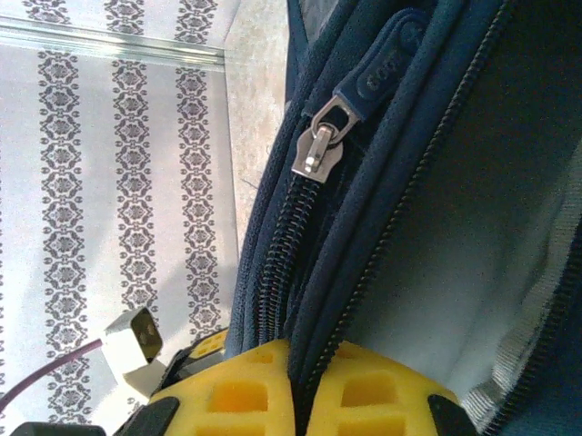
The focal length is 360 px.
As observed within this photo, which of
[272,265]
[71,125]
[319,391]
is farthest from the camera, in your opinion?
[71,125]

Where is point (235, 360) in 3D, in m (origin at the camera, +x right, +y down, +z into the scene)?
(-0.012, 0.030, 0.077)

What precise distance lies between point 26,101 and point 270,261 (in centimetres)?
83.6

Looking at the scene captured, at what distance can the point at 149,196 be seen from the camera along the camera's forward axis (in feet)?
2.553

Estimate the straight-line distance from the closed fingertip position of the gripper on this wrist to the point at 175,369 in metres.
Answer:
0.261

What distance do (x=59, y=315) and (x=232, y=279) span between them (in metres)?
0.348

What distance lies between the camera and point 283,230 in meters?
0.094

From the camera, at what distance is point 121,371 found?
0.983 ft

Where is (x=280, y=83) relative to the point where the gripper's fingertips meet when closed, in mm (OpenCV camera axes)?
(-16, -236, 424)

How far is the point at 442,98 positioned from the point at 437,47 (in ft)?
0.036

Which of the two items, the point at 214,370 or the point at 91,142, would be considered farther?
the point at 91,142

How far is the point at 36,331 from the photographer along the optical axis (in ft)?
2.199

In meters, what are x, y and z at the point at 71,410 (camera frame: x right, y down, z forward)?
(-0.423, 0.362, 0.680)

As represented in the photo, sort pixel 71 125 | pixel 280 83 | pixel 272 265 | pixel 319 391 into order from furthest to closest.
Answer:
pixel 71 125 → pixel 280 83 → pixel 272 265 → pixel 319 391

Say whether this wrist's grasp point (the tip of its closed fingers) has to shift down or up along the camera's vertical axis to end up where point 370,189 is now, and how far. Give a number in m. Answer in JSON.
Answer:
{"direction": "up", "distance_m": 0.042}

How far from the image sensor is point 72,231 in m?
0.712

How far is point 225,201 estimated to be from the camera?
0.843 metres

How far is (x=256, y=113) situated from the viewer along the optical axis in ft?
2.028

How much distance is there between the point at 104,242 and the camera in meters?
0.733

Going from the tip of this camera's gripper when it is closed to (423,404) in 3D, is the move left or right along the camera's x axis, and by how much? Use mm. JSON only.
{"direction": "right", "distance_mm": 22}

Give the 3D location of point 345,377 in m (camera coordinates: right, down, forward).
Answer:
(0.011, 0.031, 0.071)

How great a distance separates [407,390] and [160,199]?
2.591 feet

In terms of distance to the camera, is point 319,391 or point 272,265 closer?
point 319,391

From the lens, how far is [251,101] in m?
0.641

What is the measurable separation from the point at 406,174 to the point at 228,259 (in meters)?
0.783

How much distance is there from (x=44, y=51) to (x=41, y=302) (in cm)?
50.4

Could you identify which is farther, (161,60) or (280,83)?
(161,60)
